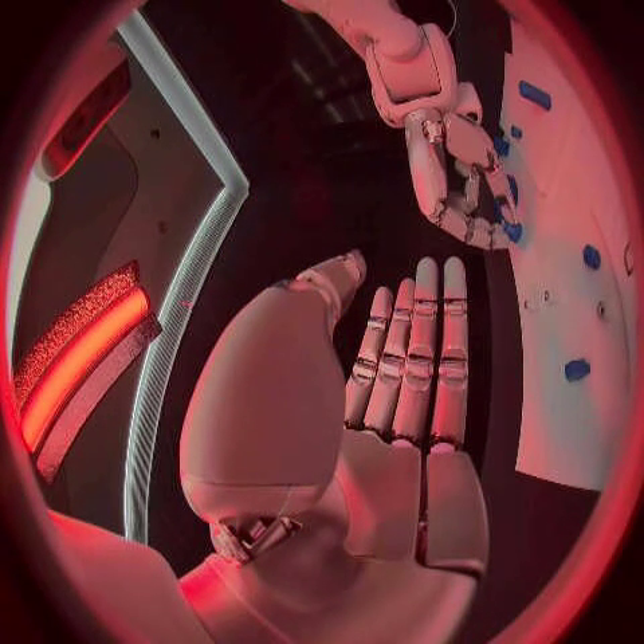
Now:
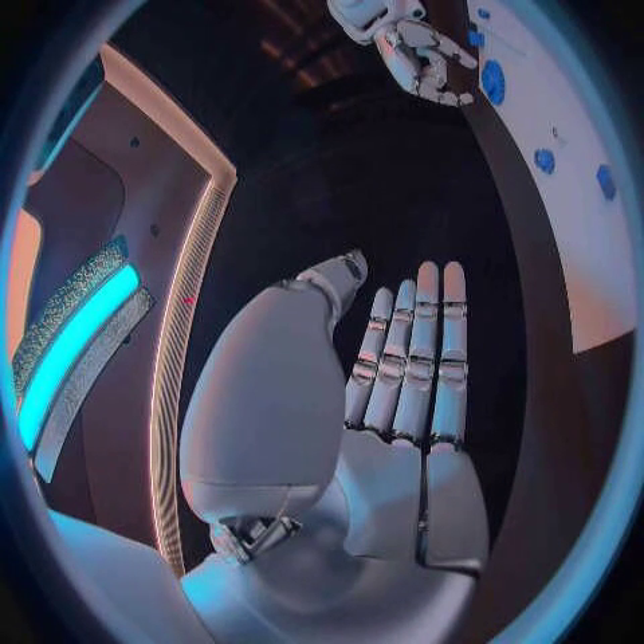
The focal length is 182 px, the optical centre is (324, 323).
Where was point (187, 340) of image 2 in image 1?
[179, 342]
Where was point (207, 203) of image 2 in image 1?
[216, 211]
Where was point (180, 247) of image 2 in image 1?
[184, 249]
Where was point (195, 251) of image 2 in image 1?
[198, 256]
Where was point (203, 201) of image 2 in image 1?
[213, 209]
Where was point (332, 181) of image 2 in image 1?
[340, 225]
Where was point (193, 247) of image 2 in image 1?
[197, 252]
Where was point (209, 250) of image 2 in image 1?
[213, 258]
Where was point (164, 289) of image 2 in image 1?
[163, 287]
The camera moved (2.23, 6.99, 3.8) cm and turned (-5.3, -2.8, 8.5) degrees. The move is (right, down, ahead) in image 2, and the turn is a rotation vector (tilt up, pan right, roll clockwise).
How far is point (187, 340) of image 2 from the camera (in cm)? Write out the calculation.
Match in image 1: (179, 342)
Lens distortion: too large to triangulate
Depth by eye ~ 127.7 cm
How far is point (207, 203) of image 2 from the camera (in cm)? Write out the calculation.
Match in image 1: (216, 211)
Lens distortion: too large to triangulate
Depth by eye ~ 126.0 cm
